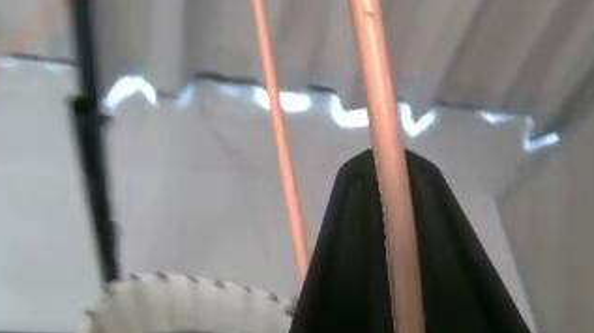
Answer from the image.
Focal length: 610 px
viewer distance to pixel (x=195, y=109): 1.53 meters
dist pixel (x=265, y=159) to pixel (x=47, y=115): 0.51 meters
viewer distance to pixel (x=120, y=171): 1.39 meters
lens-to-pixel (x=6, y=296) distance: 1.18 meters
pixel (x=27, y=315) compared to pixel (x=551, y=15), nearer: pixel (x=27, y=315)
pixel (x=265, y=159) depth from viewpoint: 1.49 meters
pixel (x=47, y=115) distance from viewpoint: 1.44 meters
